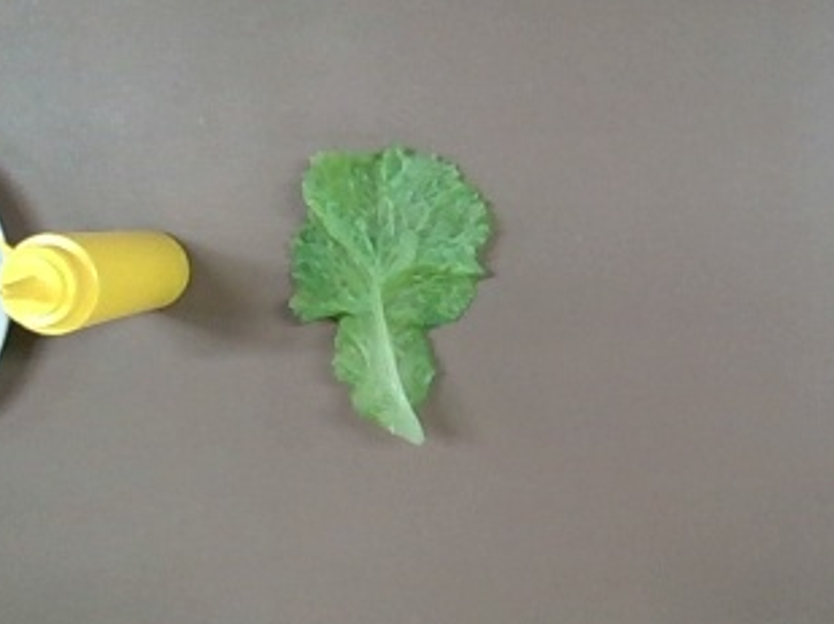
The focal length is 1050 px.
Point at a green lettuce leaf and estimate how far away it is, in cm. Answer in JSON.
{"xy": [390, 241], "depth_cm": 60.1}
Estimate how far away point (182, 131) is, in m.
0.62
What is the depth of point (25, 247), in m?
0.48
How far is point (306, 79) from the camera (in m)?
0.61
